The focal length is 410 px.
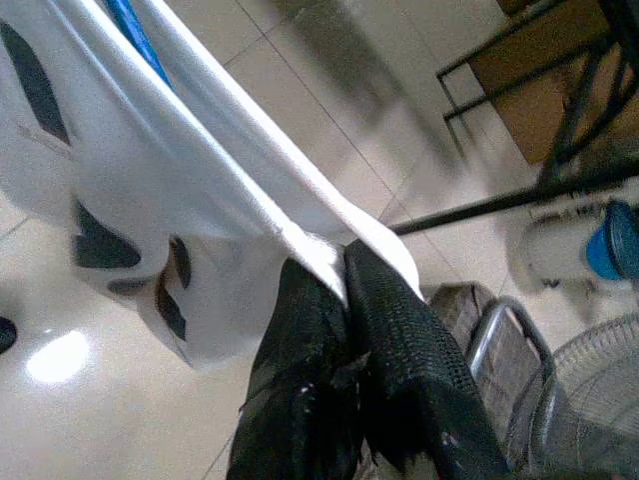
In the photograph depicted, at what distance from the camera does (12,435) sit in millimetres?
634

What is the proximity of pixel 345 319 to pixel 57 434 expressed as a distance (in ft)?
2.636

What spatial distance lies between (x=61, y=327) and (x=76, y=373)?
0.272 ft

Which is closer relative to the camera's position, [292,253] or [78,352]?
[292,253]

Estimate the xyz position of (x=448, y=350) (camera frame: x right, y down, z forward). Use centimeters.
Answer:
(1.9, 1.7, 6.1)

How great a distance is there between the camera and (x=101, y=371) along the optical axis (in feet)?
2.310

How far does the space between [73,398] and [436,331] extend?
2.624 feet

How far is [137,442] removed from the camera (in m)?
0.722

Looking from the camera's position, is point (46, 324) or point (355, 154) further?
point (355, 154)

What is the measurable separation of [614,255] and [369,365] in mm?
1336

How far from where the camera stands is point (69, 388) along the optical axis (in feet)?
2.223

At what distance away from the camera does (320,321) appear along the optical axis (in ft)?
0.217

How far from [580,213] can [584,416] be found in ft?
2.899

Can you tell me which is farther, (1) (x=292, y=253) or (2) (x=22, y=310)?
(2) (x=22, y=310)

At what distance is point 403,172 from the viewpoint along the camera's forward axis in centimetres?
116.6

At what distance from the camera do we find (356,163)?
1076 mm

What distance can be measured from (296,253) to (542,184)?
2.451 feet

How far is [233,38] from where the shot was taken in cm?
93.2

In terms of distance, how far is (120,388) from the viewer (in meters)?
0.717

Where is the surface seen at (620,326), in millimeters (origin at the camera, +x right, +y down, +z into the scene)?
(428, 129, 575)

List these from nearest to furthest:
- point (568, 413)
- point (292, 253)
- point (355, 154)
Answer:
point (292, 253) < point (568, 413) < point (355, 154)

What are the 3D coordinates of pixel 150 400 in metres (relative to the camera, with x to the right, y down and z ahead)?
(-0.316, 0.303, 0.740)

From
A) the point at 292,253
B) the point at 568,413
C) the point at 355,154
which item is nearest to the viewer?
the point at 292,253
